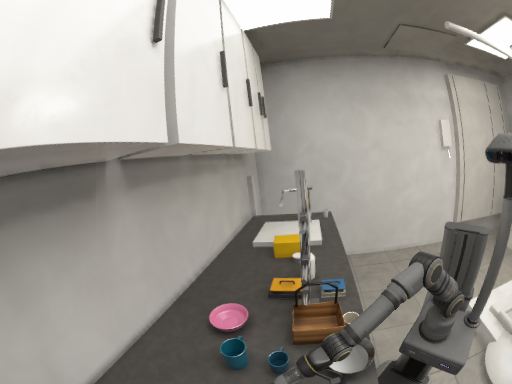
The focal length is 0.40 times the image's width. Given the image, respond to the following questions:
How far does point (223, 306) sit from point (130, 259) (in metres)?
0.47

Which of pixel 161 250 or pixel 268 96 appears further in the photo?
pixel 268 96

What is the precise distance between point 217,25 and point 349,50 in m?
2.14

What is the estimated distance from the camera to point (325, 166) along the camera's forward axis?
8.726 feet

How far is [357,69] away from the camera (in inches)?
89.48

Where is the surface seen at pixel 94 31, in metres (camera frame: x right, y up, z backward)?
(-0.365, 0.363, -0.252)

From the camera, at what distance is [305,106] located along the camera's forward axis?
8.444ft

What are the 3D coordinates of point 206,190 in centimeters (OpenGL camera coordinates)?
(-36.1, 1.1, -146.2)

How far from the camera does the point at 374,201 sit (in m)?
2.56

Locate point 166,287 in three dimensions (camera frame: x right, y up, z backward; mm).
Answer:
(-470, -502, -922)

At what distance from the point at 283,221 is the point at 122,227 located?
65.45 inches

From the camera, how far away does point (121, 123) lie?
38.6cm

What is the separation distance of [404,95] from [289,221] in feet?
8.09

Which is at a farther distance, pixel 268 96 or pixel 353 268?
pixel 268 96

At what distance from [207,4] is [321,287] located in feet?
5.40

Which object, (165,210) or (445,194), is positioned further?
(445,194)

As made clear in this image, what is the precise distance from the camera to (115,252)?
65.8 cm

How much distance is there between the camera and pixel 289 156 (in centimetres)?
275.9

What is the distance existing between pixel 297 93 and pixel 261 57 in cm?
71.2

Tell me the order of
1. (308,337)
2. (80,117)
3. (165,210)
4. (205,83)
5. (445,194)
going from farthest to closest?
(445,194)
(165,210)
(205,83)
(308,337)
(80,117)

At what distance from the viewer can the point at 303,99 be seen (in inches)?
100.82

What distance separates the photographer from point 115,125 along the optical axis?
36.9 centimetres

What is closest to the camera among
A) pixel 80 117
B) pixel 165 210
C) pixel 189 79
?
pixel 80 117
